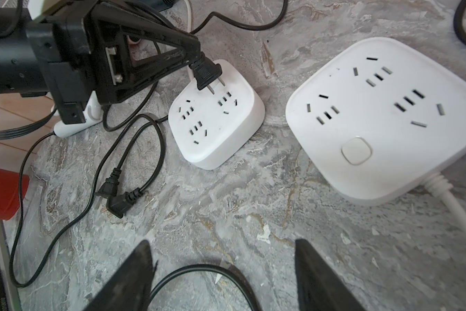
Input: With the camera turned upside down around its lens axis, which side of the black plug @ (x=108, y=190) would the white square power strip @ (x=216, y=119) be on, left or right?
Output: left
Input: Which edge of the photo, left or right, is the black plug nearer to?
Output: left
